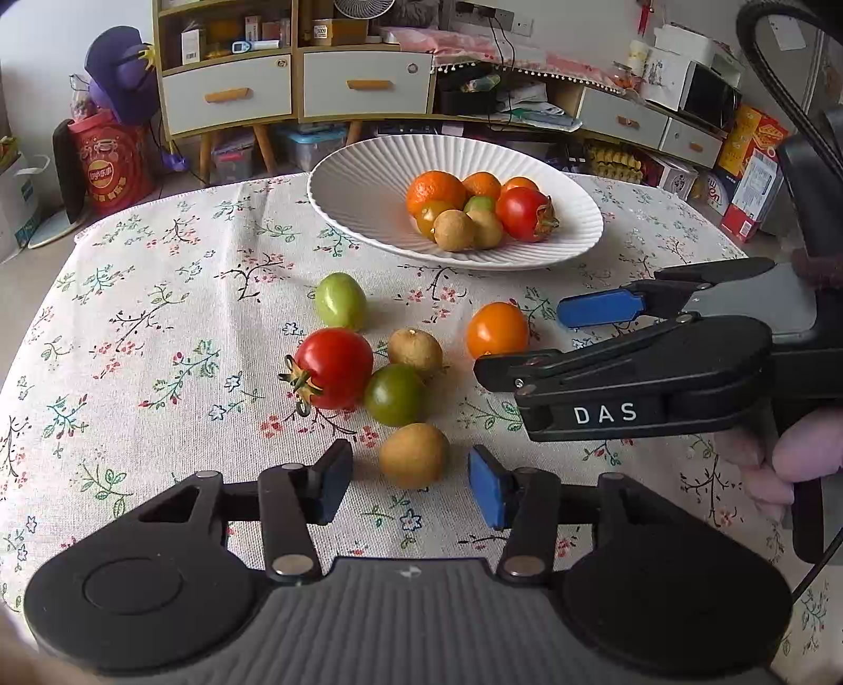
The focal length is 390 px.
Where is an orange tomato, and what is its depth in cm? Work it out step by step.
Pixel: (497, 330)
Edge pixels: (465, 333), (528, 324)
Apparent size = √((528 − 465)² + (333 − 324)²) = 64 px
Physical size ≈ 3.3 cm
Depth = focal length × physical size ÷ apparent size = 390 × 3.3 ÷ 64 = 20.1 cm
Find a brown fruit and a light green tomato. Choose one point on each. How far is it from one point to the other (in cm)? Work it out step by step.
Brown fruit: at (415, 351), depth ≈ 17.9 cm
Light green tomato: at (340, 301), depth ≈ 19.7 cm
Gap across the image ≈ 4.6 cm
Depth gap = 19.7 − 17.9 = 1.8 cm
Distance = √(gap across the image² + depth gap²) = √(4.6² + 1.8²) = 4.9 cm
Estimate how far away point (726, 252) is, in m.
0.353
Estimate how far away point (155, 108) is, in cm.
79.9
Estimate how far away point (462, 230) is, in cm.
21.5
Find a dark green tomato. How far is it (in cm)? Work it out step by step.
Pixel: (395, 394)
Edge pixels: (364, 395), (427, 395)
Apparent size = 427 − 364 = 63 px
Physical size ≈ 2.7 cm
Depth = focal length × physical size ÷ apparent size = 390 × 2.7 ÷ 63 = 16.7 cm
